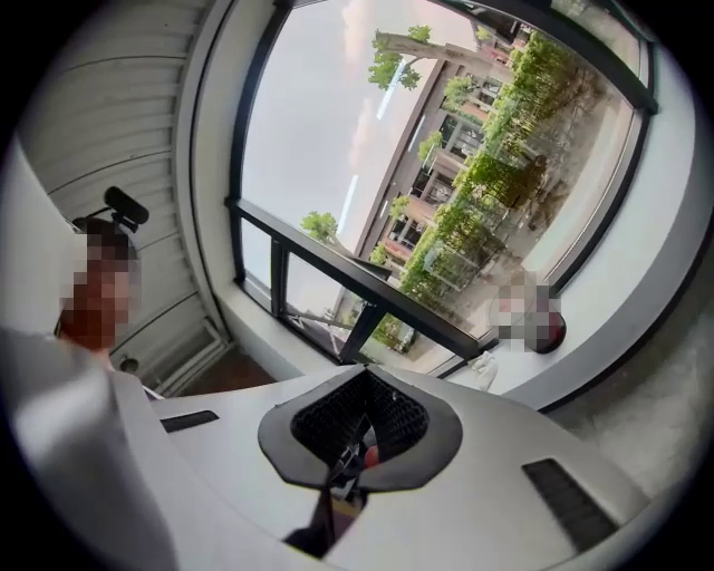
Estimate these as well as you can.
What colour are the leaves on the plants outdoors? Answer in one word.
Green
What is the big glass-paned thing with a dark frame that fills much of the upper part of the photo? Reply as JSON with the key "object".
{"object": "window"}
Is it the point at (x=232, y=337) or the point at (x=490, y=377) that's farther from the camera? Use a full sentence.
Of the pair the point at (x=232, y=337) and the point at (x=490, y=377), the one farther out is the point at (x=232, y=337).
So is the spot located at (x=483, y=371) further from the camera than 100 cm, would you say?
no
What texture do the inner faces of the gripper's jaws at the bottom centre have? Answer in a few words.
A fine grid-like texture
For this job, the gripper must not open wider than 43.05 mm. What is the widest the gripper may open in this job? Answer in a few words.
43.05 mm
